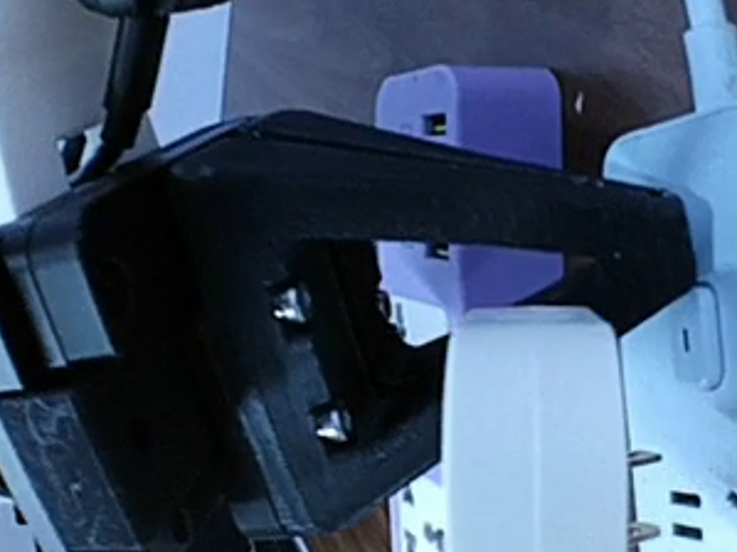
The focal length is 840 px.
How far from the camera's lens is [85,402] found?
10.9cm

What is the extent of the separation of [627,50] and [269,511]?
0.127 metres

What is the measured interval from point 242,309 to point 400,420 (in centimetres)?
3.2

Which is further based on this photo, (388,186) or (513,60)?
(513,60)

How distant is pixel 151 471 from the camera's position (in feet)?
0.391

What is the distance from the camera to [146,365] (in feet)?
0.399

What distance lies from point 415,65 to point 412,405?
17.0 centimetres

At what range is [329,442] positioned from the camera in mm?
136

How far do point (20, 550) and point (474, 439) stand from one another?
0.412 metres

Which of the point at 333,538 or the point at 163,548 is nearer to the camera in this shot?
the point at 163,548

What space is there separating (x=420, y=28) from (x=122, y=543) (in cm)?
21.0

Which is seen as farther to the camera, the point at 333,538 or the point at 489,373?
the point at 333,538

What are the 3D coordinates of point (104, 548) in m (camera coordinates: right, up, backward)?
(-0.039, -0.040, -0.115)

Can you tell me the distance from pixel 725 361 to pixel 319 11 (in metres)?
0.285

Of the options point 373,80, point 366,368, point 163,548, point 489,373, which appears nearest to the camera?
point 489,373

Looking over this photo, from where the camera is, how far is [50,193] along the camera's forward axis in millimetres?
136

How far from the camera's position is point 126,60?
13.6 cm

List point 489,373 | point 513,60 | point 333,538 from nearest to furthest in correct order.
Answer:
point 489,373, point 513,60, point 333,538

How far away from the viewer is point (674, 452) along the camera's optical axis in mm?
140

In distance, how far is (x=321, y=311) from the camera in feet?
0.439

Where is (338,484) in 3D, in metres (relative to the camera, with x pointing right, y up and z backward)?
(-0.005, -0.034, -0.136)

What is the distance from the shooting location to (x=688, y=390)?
0.137 m

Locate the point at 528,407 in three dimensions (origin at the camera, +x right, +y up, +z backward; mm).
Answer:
(14, -12, -73)
